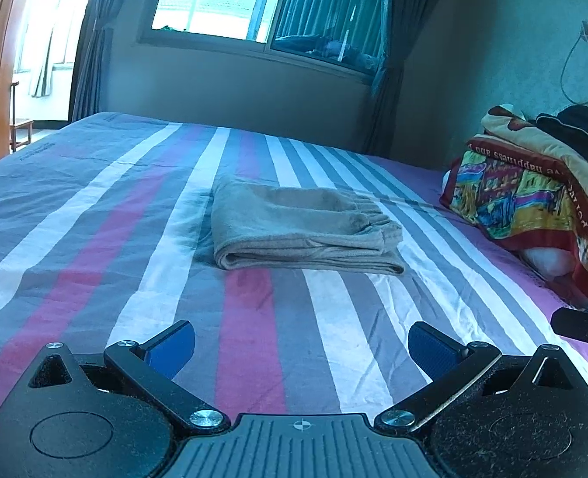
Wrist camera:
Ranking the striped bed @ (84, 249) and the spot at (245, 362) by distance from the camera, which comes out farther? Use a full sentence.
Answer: Checking the striped bed @ (84, 249) against the spot at (245, 362), the farther from the camera turns out to be the striped bed @ (84, 249).
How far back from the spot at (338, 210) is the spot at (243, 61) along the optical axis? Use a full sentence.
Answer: How much farther the spot at (243, 61) is than the spot at (338, 210) from the camera: 1.265 m.
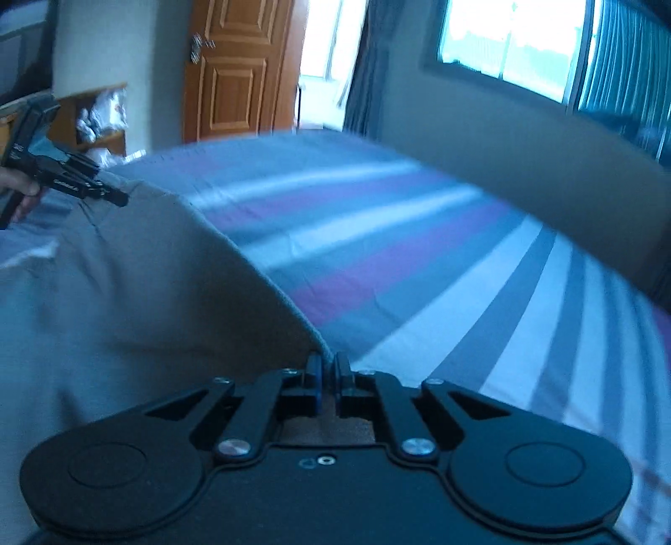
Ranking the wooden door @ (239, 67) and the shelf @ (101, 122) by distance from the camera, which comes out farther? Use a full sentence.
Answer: Checking the wooden door @ (239, 67) against the shelf @ (101, 122), the farther from the camera turns out to be the wooden door.
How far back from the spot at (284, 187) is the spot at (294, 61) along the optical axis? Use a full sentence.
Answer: How much farther the spot at (294, 61) is than the spot at (284, 187) from the camera: 1.458 m.
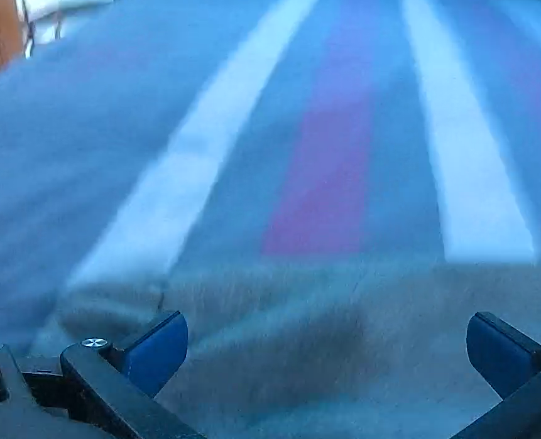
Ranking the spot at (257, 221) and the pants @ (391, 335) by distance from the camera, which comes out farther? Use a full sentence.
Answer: Checking the spot at (257, 221) against the pants @ (391, 335), the farther from the camera turns out to be the spot at (257, 221).
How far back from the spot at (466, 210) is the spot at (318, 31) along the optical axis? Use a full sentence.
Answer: How much farther the spot at (318, 31) is than the spot at (466, 210) from the camera: 0.294 m.
